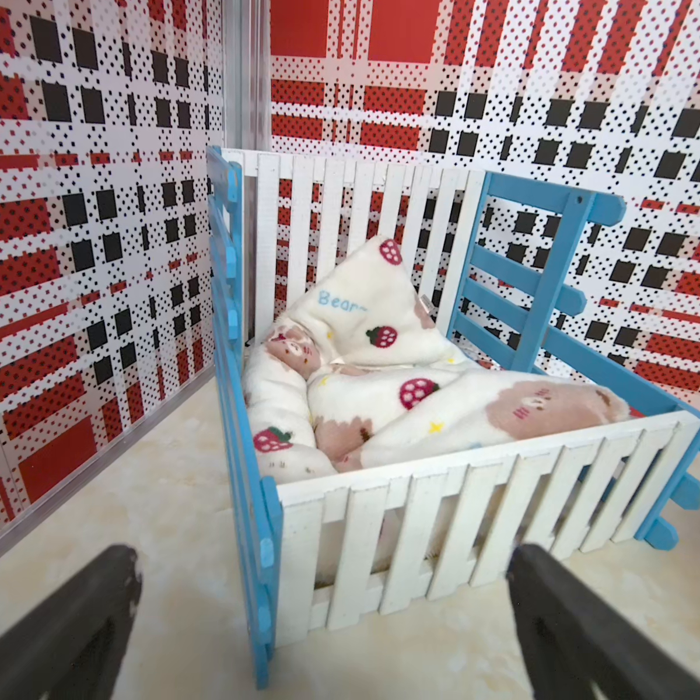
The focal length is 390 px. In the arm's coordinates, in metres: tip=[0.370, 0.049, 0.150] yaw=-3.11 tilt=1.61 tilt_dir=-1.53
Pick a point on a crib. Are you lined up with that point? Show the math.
Crib: pixel (583, 487)
Where the gripper would land if lowered vertically: below the picture
Error right in the picture: about 0.167 m
Error up in the picture: about 0.118 m
Picture right, in the arm's axes = (cos(yaw), sin(yaw)) = (cos(-3.11), sin(-3.11)) = (-1.000, -0.032)
Picture up, in the arm's axes = (-sin(yaw), cos(yaw)) = (0.032, -1.000)
Move = error right * picture right + error up * picture up = 0.167 * (-1.000, -0.032) + 0.118 * (0.032, -1.000) = (-0.163, -0.123) m
Target = tip + move = (0.370, 0.049) + (-0.163, -0.123) = (0.207, -0.074) m
Length of the move = sqrt((-0.163)^2 + (-0.123)^2) = 0.204 m
Lined up (within 0.02 m)? 0.204 >= 0.02, so no
